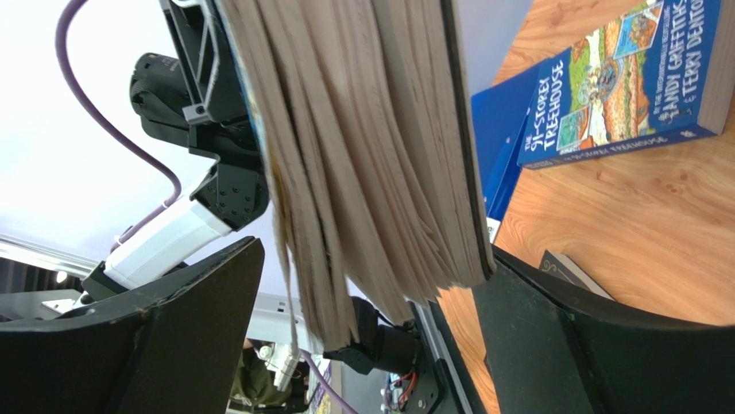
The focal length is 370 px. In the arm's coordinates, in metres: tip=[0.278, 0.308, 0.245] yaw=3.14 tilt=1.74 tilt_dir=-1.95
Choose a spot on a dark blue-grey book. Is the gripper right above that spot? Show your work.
Dark blue-grey book: pixel (560, 266)
Where the gripper would land: right of the image
Gap right in the image ≈ -0.034 m
Gap up in the image ≈ 0.149 m
Image right, in the arm's axes = (cos(yaw), sin(yaw)) = (cos(3.14), sin(3.14)) = (-1.000, 0.002)
Image up, in the arm's axes = (-sin(yaw), cos(yaw)) = (-0.002, -1.000)
Move = gap right · image right + gap up · image up = -0.034 · (-1.000, 0.002) + 0.149 · (-0.002, -1.000) = (0.034, -0.149) m
New position = tip + move = (0.278, 0.308) + (0.034, -0.149) = (0.312, 0.159) m
Distance to move = √(0.034² + (-0.149)²) = 0.153 m
Lined up (within 0.02 m)? 0.153 ≥ 0.02, so no
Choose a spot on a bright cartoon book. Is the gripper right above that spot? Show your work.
Bright cartoon book: pixel (634, 94)
Where the gripper would land: right of the image
Gap right in the image ≈ 0.118 m (measured parallel to the ground, though from here the point appears left of the landing spot)
Gap up in the image ≈ 0.194 m
Image right, in the arm's axes = (cos(yaw), sin(yaw)) = (cos(3.14), sin(3.14)) = (-1.000, 0.002)
Image up, in the arm's axes = (-sin(yaw), cos(yaw)) = (-0.002, -1.000)
Move = gap right · image right + gap up · image up = 0.118 · (-1.000, 0.002) + 0.194 · (-0.002, -1.000) = (-0.118, -0.194) m
New position = tip + move = (0.278, 0.308) + (-0.118, -0.194) = (0.160, 0.114) m
Distance to move = √((-0.118)² + (-0.194)²) = 0.227 m
Lined up (within 0.02 m)? 0.227 ≥ 0.02, so no
